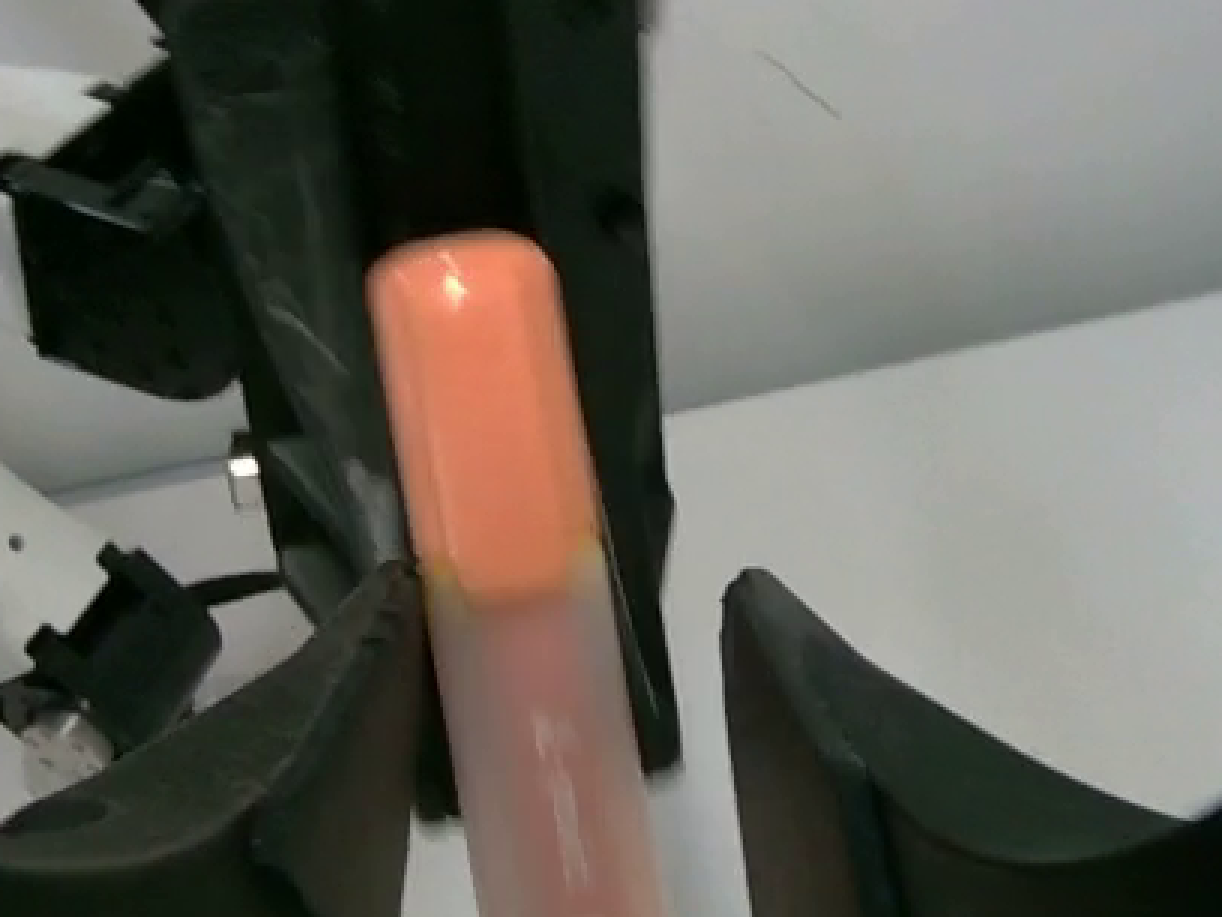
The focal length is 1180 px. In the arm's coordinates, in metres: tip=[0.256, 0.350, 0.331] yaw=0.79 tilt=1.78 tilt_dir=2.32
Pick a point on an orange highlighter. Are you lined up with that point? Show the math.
Orange highlighter: pixel (468, 319)
Where the gripper would land, going straight down: (577, 600)
Gap right in the image: about -0.007 m
Gap up in the image: about 0.017 m
Image right, in the arm's axes = (cos(yaw), sin(yaw)) = (cos(0.79), sin(0.79)) = (0.704, 0.710)
Image up, in the arm's axes = (-sin(yaw), cos(yaw)) = (-0.710, 0.704)
Move = gap right * image right + gap up * image up = -0.007 * (0.704, 0.710) + 0.017 * (-0.710, 0.704) = (-0.017, 0.007) m
New position = tip + move = (0.256, 0.350) + (-0.017, 0.007) = (0.239, 0.357) m
Length of the move = sqrt((-0.017)^2 + 0.007^2) = 0.018 m
Lined up (within 0.02 m)? 0.018 < 0.02, so yes
